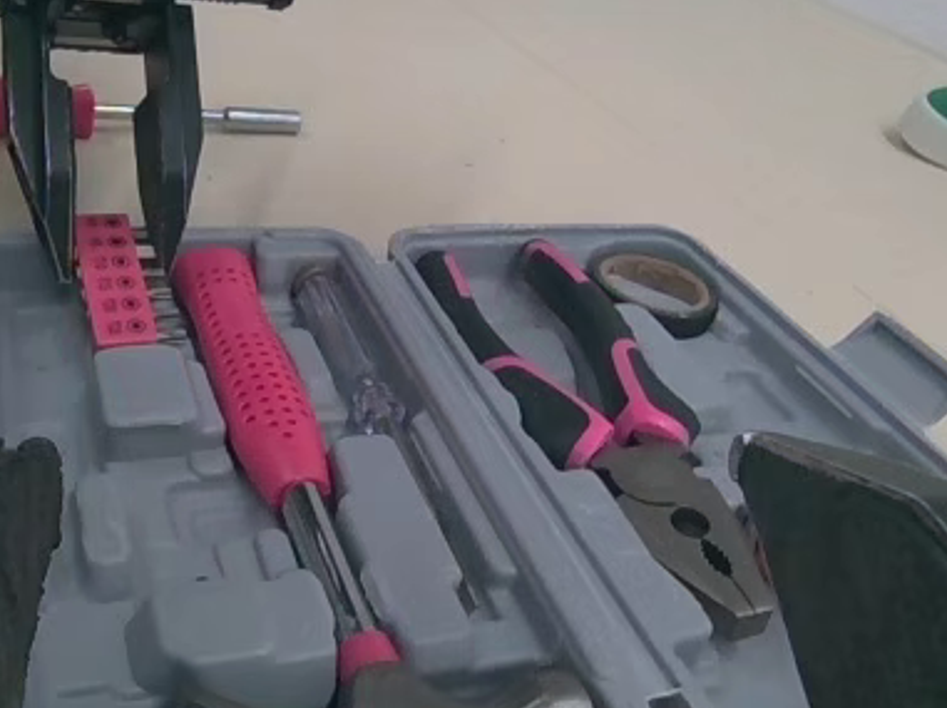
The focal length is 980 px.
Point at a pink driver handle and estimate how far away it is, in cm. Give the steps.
Location: (262, 393)
Edge pixels: (215, 389), (293, 361)
Span in pixels = sqrt((293 - 215)^2 + (389 - 361)^2) = 83 px
Actual span: about 2.1 cm
Distance = focal length * actual span / span in pixels = 980 * 2.1 / 83 = 24.8 cm
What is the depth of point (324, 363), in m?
0.27
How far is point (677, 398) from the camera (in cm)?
26.1
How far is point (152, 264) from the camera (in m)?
0.28
